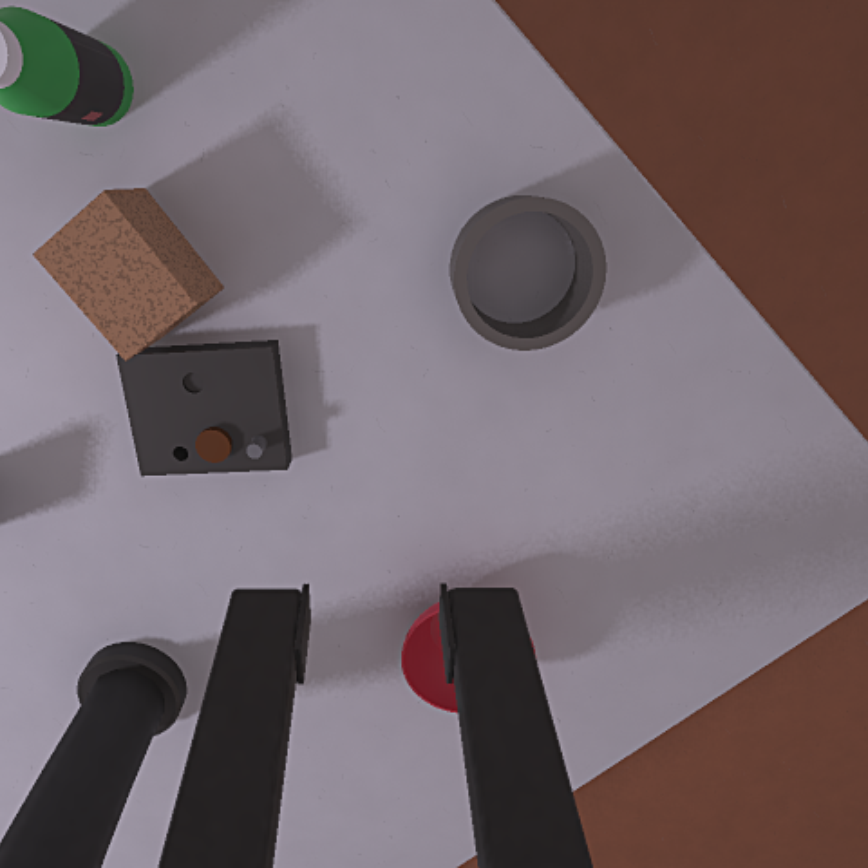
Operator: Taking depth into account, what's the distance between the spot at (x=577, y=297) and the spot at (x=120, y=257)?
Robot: 283 millimetres
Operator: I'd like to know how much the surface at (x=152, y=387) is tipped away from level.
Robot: 0 deg
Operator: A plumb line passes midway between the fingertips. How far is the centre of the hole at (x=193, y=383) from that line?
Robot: 155 millimetres
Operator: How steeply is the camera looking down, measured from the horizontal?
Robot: 69 deg
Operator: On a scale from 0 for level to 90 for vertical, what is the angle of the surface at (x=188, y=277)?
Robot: 89 deg
